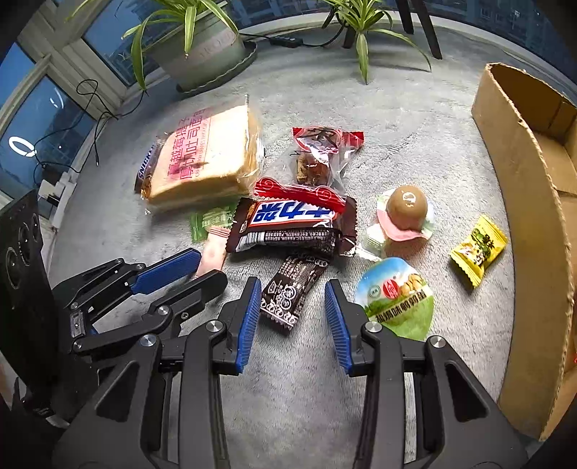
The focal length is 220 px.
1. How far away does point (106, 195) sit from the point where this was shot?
0.266 meters
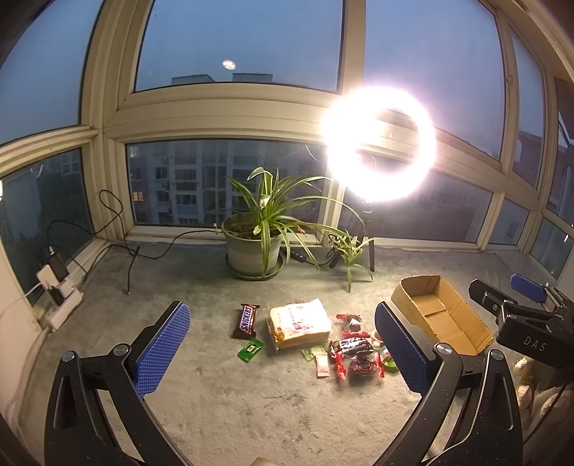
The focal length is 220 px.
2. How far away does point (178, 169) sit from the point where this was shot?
0.548 meters
